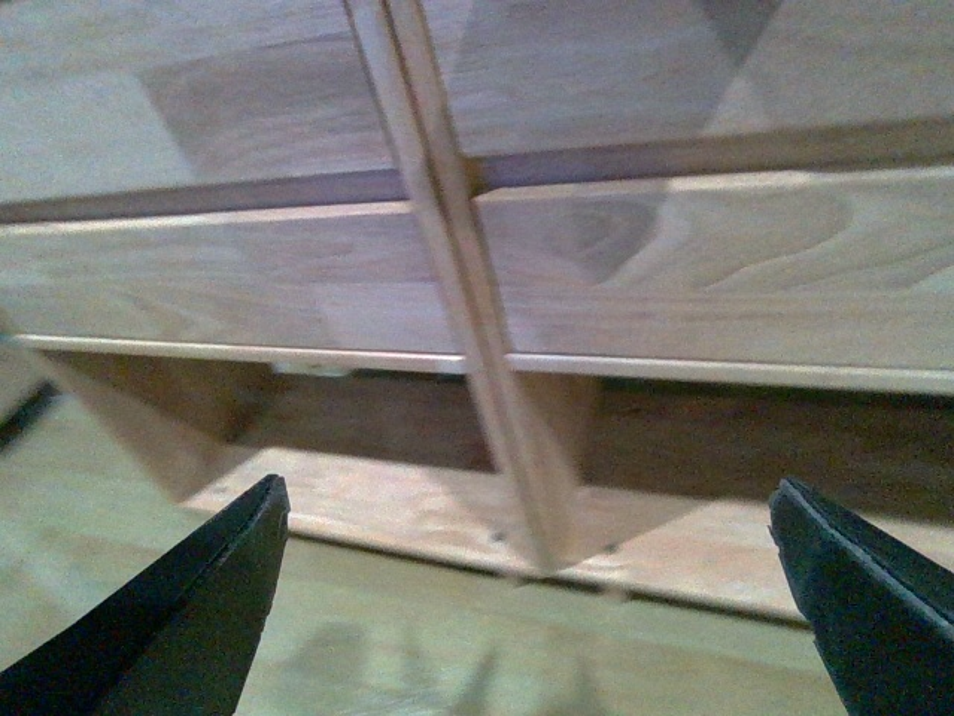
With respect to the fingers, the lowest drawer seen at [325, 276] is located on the left.
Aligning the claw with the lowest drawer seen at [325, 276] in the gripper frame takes 12 cm left and 9 cm down.
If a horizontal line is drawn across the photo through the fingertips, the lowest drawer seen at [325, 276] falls above it.
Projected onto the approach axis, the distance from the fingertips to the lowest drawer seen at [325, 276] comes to 34 cm.
